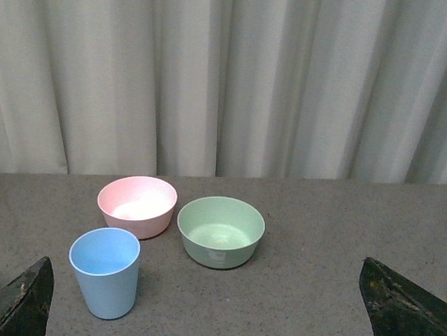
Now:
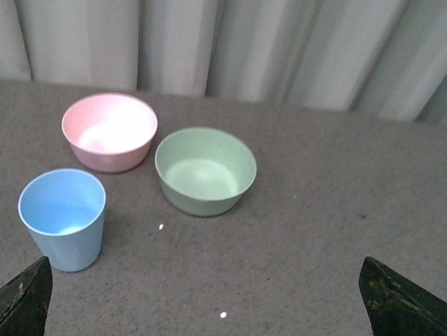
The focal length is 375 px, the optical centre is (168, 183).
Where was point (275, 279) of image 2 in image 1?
[293, 317]
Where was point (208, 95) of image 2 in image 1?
[218, 175]
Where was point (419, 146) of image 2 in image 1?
[411, 202]
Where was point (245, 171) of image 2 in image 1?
[255, 228]
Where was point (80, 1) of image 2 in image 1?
[109, 107]
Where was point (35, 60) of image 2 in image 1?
[71, 157]
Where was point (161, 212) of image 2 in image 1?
[186, 268]
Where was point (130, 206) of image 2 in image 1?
[158, 265]
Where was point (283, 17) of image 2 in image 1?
[272, 106]
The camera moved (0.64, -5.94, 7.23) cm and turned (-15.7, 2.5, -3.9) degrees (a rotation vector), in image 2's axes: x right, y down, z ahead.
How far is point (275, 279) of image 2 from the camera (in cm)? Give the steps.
Same point in image 1: (293, 317)
Lens distortion: small
Corrected for the turn = (293, 317) rotated by (15.7, -2.5, 3.9) degrees = (263, 215)
Disparity in y = 215 − 279 = -64 px
Pixels from centre = 215 − 183 = 32 px
Depth = (focal length × move down − pixels from centre × move ahead) ÷ disparity = (375 × (-5.94) − 32 × 7.23) ÷ (-64) = (-2227.5 − 231.36) ÷ (-64) = -2458.86 ÷ (-64) = 38.4 cm
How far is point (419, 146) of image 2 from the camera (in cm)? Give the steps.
Same point in image 1: (411, 202)
Lens distortion: small
Corrected for the turn = (411, 202) rotated by (15.7, -2.5, 3.9) degrees = (394, 115)
Disparity in y = 115 − 146 = -31 px
Pixels from centre = 115 − 183 = -68 px
Depth = (focal length × move down − pixels from centre × move ahead) ÷ disparity = (375 × (-5.94) − (-68) × 7.23) ÷ (-31) = (-2227.5 − (-491.64)) ÷ (-31) = -1735.86 ÷ (-31) = 56.0 cm
